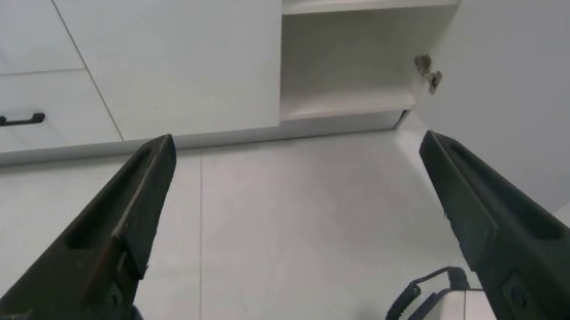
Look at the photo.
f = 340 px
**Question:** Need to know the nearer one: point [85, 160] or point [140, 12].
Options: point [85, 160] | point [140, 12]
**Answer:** point [140, 12]

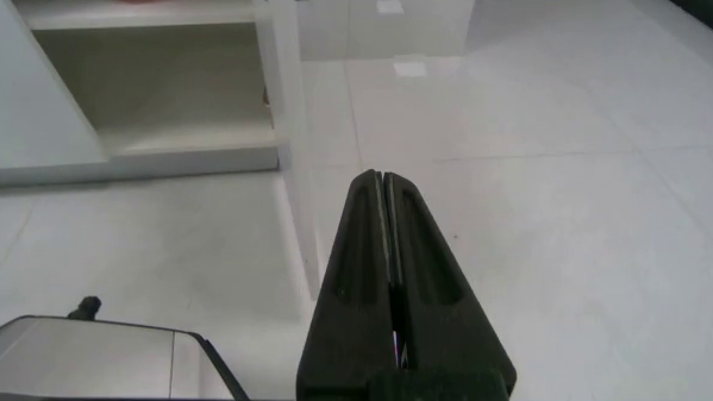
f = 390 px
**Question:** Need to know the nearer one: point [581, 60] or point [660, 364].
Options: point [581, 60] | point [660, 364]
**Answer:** point [660, 364]

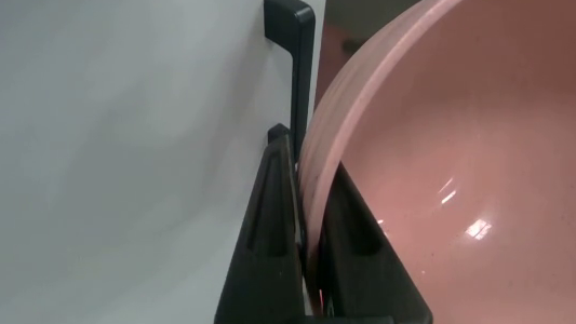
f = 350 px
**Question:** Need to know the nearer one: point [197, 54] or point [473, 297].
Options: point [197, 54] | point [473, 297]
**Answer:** point [197, 54]

